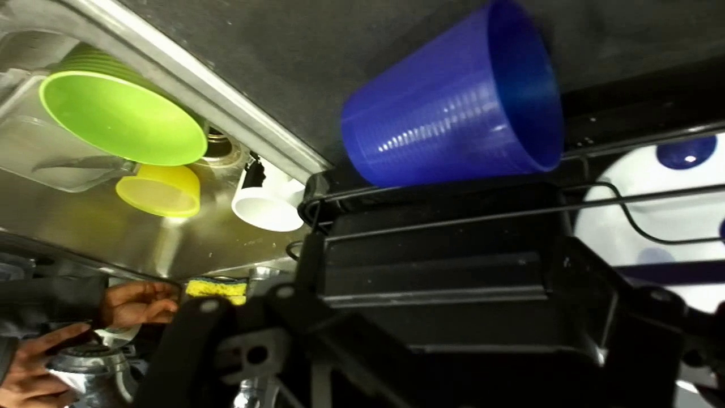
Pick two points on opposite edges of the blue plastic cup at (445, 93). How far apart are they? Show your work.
Real size ≈ 11.2 cm
Endpoints: (344, 104), (556, 82)
Size in pixels = √((556 - 344)² + (104 - 82)²) = 213 px
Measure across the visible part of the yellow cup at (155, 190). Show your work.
Real size ≈ 12.0 cm
Endpoints: (115, 190), (200, 192)
Size in pixels = √((200 - 115)² + (192 - 190)²) = 85 px
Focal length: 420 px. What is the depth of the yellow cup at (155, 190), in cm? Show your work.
Depth = focal length · real size / size in pixels = 420 · 12.0 / 85 = 59.3 cm
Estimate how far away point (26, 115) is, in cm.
43.8
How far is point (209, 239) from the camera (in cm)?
68.2
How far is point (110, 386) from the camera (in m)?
0.347
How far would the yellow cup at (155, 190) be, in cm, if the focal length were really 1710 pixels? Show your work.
Depth = focal length · real size / size in pixels = 1710 · 12.0 / 85 = 241.4 cm
